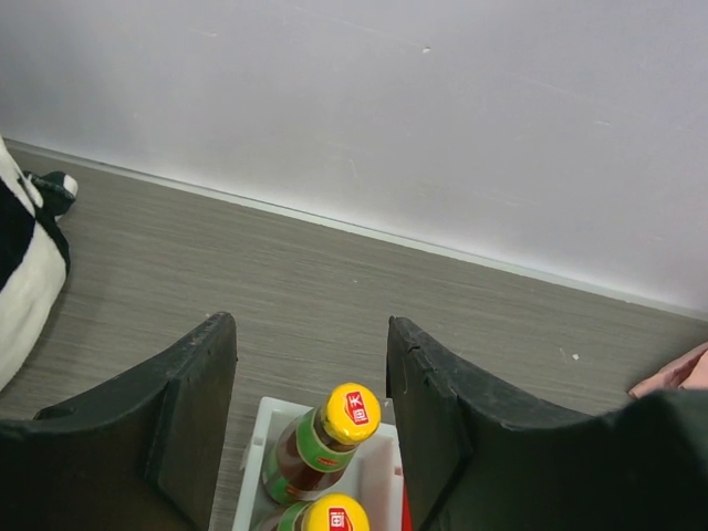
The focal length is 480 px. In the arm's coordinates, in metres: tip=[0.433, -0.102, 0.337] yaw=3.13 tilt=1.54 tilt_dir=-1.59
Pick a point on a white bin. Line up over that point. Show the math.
White bin: pixel (372, 480)
Spot straight below the gripper: (215, 519)
Gap right in the picture ≈ 0.122 m
Gap up in the picture ≈ 0.028 m
Picture right, in the arm's axes = (cos(yaw), sin(yaw)) = (cos(3.13), sin(3.13)) = (-1.000, 0.012)
Picture up, in the arm's axes = (-sin(yaw), cos(yaw)) = (-0.012, -1.000)
Move = gap right · picture right + gap up · picture up = 0.122 · (-1.000, 0.012) + 0.028 · (-0.012, -1.000) = (-0.122, -0.027) m
Goal = tip + move = (0.433, -0.102) + (-0.122, -0.027) = (0.311, -0.129) m
Length of the move = √((-0.122)² + (-0.027)²) = 0.125 m
Lined up already (within 0.02 m)? 0.125 ≥ 0.02, so no
